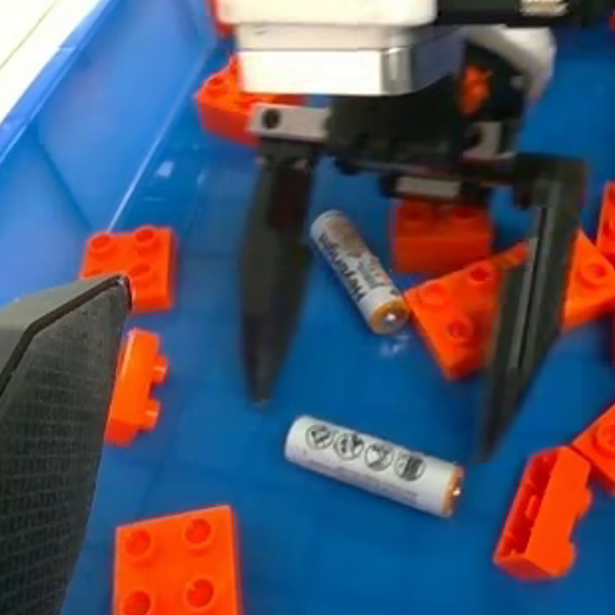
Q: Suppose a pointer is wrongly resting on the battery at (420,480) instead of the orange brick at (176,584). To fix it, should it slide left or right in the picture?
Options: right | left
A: left
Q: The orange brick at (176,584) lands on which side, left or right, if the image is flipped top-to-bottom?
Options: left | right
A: left
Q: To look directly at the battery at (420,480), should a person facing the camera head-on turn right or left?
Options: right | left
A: left
